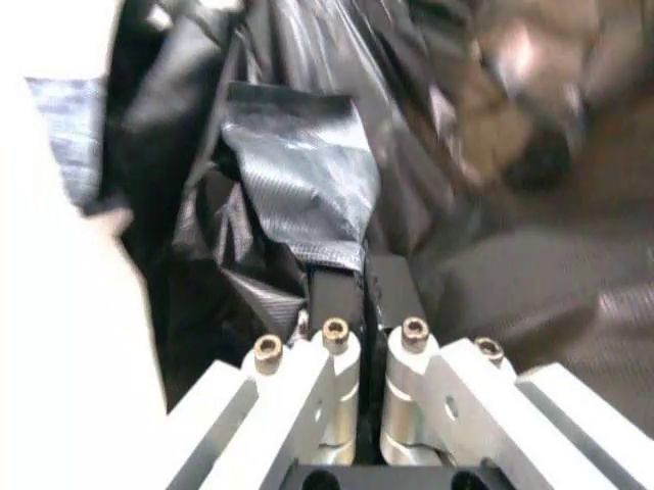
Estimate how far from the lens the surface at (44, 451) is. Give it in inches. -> Estimated at 7.2 in.
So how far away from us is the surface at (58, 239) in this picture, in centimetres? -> That's 18.8 cm.
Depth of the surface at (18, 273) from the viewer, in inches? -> Its depth is about 7.0 in.
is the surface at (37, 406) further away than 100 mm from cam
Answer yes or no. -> yes
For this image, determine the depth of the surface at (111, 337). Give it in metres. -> Looks like 0.204 m.
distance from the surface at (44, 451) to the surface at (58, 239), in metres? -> It's about 0.090 m.
